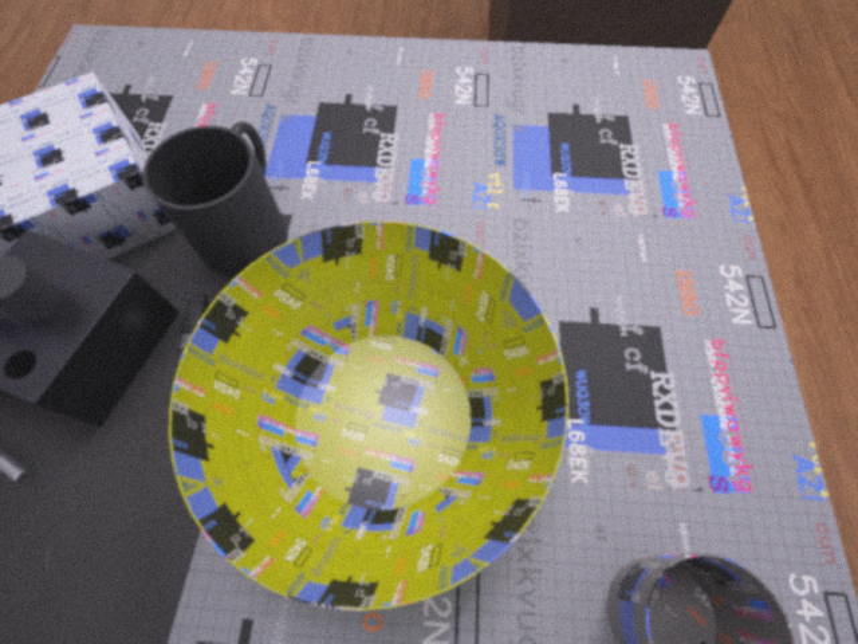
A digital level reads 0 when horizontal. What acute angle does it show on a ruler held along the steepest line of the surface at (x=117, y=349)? 90°
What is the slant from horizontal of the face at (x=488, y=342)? 56°
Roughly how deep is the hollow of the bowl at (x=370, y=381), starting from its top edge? 89 millimetres
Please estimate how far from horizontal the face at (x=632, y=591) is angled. 88°
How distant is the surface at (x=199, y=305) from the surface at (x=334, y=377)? 139 millimetres
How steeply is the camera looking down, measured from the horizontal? 65°
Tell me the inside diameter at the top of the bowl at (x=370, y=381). 243 millimetres
